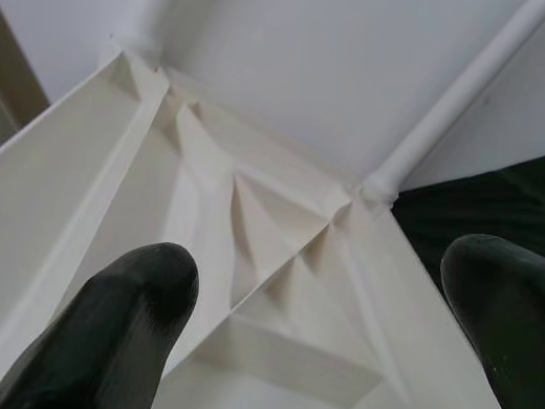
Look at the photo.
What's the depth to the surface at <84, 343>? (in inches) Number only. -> 2.4
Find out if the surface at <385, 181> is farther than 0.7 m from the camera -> No
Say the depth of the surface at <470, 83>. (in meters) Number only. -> 0.498
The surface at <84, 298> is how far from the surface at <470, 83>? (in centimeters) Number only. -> 52.6
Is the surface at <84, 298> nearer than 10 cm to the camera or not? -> Yes
